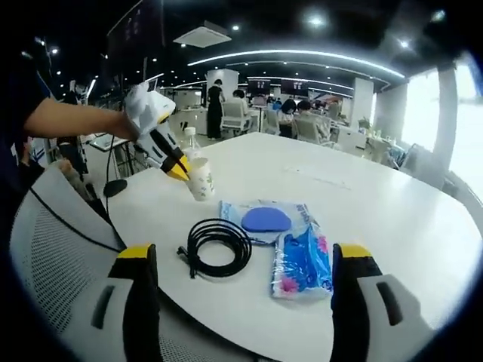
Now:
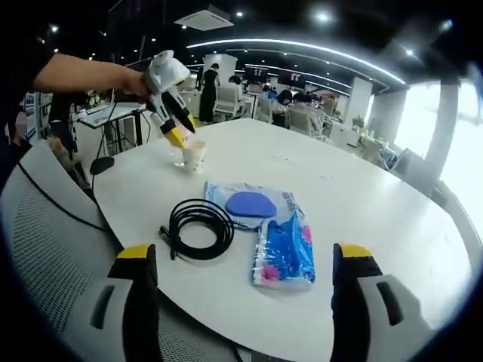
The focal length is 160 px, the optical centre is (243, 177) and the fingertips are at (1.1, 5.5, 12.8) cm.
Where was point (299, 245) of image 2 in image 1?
[315, 255]
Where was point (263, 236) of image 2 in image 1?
[280, 250]
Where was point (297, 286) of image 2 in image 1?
[316, 296]
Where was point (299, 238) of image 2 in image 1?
[316, 249]
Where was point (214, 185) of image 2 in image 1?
[229, 203]
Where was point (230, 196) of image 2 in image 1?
[245, 213]
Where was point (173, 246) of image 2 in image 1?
[193, 265]
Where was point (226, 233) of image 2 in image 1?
[243, 250]
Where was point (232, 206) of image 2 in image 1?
[248, 223]
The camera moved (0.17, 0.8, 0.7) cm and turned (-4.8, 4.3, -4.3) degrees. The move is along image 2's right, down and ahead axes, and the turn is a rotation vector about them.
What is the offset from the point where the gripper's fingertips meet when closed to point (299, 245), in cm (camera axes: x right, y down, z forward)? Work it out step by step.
Same point in image 1: (315, 255)
Lens distortion: too large to triangulate
Depth by eye ≈ 22.5 cm
Right of the camera ≈ 8.7 cm
Down from the camera ≈ 10.7 cm
Offset = (right, down, depth) - fingertips = (8.7, 10.7, 22.5) - (1.1, 5.5, 12.8) = (7.6, 5.2, 9.7) cm
Would closing now pinch that exact spot? no
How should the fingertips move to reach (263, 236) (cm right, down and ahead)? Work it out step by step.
Same point in image 1: (280, 250)
Lens distortion: small
Without the rotation = (280, 250) rotated by (4.8, -4.3, 4.3) degrees = (262, 236)
Parallax in x = 262 - 263 = -1 px, too small to triangulate
Depth by eye ≈ 26.9 cm
Right of the camera ≈ 3.5 cm
Down from the camera ≈ 10.4 cm
Offset = (right, down, depth) - fingertips = (3.5, 10.4, 26.9) - (1.1, 5.5, 12.8) = (2.4, 4.9, 14.1) cm
Would closing now pinch that exact spot? no
